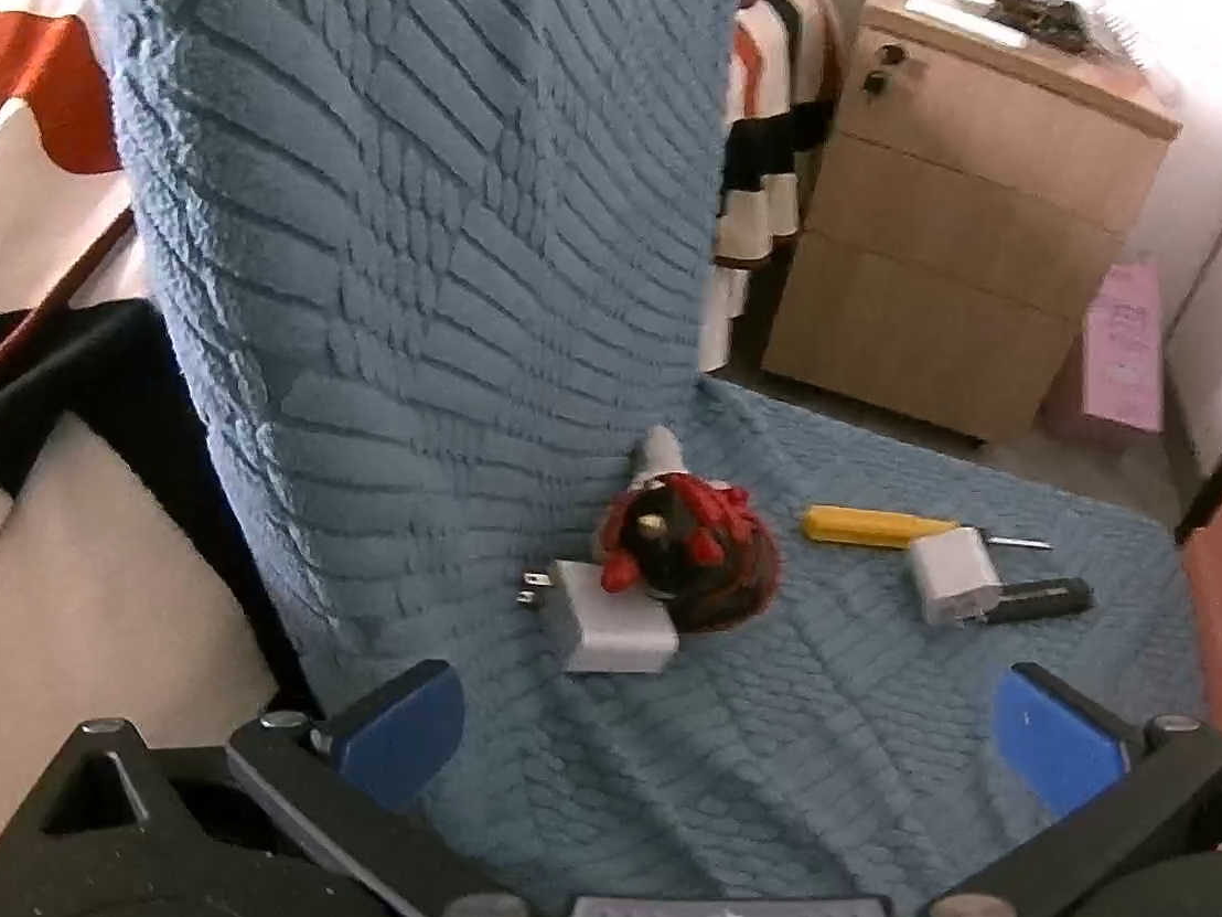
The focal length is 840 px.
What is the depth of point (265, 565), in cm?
19.0
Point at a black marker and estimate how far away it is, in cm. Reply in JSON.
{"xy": [1038, 603], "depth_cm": 45.7}
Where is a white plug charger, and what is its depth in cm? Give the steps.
Position in the image: (608, 630)
Edges: (545, 617), (670, 617)
Apparent size = 670 - 545 = 125 px
Actual size ≈ 5.7 cm
Depth = focal length × actual size / apparent size = 840 × 5.7 / 125 = 38.3 cm
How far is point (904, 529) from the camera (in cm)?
46.9
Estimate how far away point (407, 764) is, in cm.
11.3
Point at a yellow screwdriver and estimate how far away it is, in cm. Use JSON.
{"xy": [861, 525], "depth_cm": 46.5}
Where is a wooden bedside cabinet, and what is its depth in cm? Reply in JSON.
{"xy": [966, 227], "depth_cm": 96.6}
